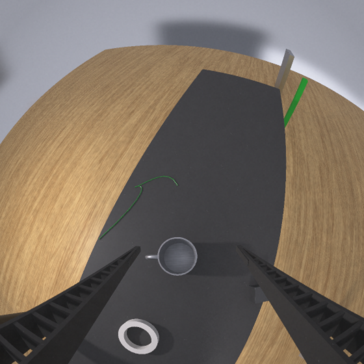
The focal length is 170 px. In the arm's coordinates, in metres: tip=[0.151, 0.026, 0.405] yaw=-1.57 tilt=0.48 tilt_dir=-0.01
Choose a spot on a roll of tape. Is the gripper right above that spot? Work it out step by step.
Roll of tape: at (132, 345)
Where the gripper would land: (188, 260)
Gap right in the image ≈ -0.149 m
Gap up in the image ≈ -0.266 m
Image right, in the arm's axes = (cos(yaw), sin(yaw)) = (cos(-1.57), sin(-1.57)) = (0.001, -1.000)
Image up, in the arm's axes = (-sin(yaw), cos(yaw)) = (1.000, 0.001)
Move = gap right * image right + gap up * image up = -0.149 * (0.001, -1.000) + (-0.266) * (1.000, 0.001) = (-0.266, 0.149) m
Target = tip + move = (0.151, 0.026) + (-0.266, 0.149) = (-0.115, 0.175) m
Distance to move = sqrt((-0.266)^2 + 0.149^2) = 0.305 m
Lined up (within 0.02 m)? 0.305 >= 0.02, so no
